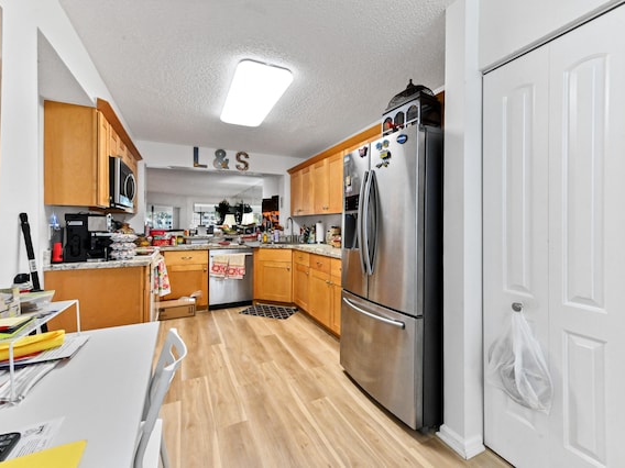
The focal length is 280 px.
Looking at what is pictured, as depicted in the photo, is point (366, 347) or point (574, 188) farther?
point (366, 347)

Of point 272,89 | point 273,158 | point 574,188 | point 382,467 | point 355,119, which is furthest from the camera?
point 273,158

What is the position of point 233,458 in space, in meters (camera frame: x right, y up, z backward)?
(-0.40, -1.15, -1.45)

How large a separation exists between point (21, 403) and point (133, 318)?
70.7 inches

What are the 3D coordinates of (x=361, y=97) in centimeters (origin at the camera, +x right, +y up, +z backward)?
(48, 133, -273)

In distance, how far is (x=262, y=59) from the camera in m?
2.12

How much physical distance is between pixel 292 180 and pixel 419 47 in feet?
10.5

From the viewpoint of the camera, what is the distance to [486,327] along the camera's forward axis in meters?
1.50

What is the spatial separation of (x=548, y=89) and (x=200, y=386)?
2.72 m

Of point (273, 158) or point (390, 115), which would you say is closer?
point (390, 115)

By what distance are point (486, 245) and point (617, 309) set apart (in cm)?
56

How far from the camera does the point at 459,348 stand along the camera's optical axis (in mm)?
1511

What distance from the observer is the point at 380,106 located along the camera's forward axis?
294 centimetres

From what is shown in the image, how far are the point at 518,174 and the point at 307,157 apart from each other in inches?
157

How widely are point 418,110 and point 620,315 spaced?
4.57 ft

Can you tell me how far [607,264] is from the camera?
1.07 meters

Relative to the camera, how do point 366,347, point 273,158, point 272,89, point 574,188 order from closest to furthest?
point 574,188
point 366,347
point 272,89
point 273,158

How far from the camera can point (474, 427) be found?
149 cm

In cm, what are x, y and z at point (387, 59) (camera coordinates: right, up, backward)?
(57, 131, -211)

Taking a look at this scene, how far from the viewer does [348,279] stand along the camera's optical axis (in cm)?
222

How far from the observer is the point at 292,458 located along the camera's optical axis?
4.75ft

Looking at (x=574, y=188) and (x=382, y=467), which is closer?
(x=574, y=188)

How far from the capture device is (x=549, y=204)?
4.12ft
